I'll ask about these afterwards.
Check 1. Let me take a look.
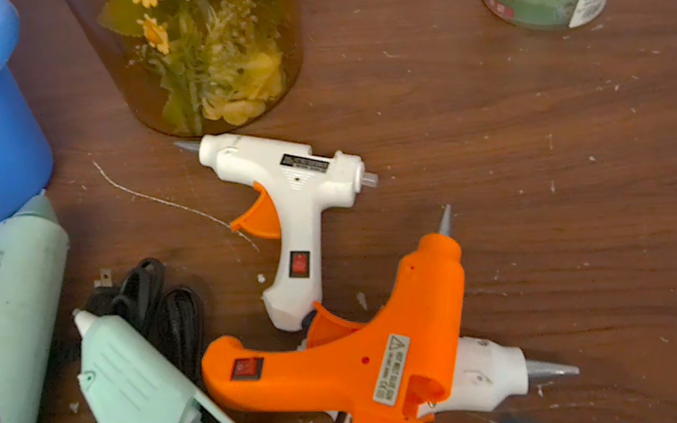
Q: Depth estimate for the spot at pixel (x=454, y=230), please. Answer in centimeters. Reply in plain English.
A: Maybe 33.9 cm.
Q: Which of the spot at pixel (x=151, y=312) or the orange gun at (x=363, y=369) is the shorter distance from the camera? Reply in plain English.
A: Going with the orange gun at (x=363, y=369).
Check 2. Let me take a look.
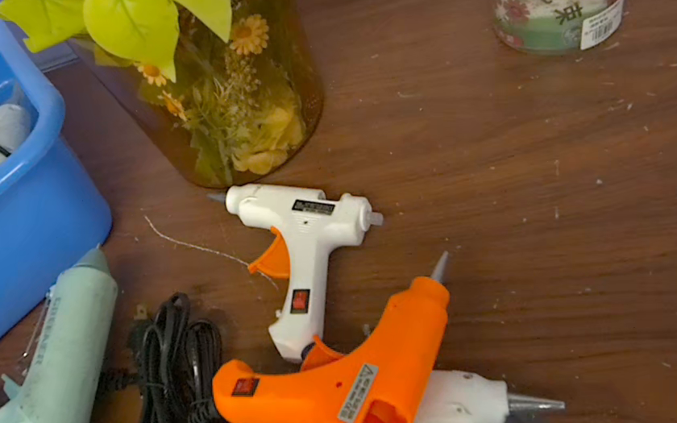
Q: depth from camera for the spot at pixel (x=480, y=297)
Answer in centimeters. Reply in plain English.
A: Roughly 33.8 cm from the viewpoint.
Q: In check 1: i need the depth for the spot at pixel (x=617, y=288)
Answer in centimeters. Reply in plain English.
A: Roughly 32.1 cm from the viewpoint.
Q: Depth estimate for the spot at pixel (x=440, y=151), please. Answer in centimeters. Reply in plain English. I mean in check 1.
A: 36.7 cm, roughly.
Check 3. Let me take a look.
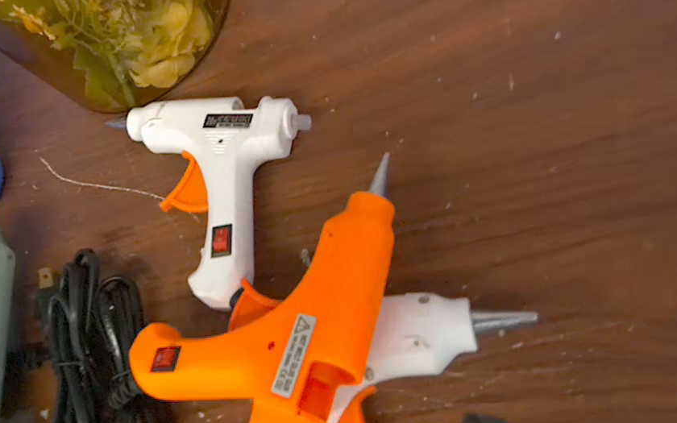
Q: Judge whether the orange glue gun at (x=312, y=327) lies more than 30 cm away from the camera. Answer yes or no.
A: no
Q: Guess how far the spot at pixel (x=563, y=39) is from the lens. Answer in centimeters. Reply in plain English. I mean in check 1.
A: Somewhere near 41.1 cm.
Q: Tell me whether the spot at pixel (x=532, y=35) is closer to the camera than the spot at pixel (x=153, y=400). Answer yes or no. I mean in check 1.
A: no
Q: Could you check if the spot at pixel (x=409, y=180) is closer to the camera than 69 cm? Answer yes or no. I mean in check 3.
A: yes
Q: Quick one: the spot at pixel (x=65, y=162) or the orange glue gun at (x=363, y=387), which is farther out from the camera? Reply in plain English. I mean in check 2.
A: Probably the spot at pixel (x=65, y=162).
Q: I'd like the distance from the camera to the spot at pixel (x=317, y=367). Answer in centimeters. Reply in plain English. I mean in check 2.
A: About 30.2 cm.
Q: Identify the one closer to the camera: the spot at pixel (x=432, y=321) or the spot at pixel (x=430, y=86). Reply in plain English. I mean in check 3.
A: The spot at pixel (x=432, y=321) sits closer.
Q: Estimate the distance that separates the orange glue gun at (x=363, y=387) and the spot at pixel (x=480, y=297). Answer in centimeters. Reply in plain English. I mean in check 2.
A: Estimated: 10.1 cm.
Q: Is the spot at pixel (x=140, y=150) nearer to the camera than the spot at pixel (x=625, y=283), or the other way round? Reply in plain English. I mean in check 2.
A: The spot at pixel (x=625, y=283).
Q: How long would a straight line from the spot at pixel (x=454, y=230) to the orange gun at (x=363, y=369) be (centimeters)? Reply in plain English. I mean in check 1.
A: Looks like 12.0 cm.
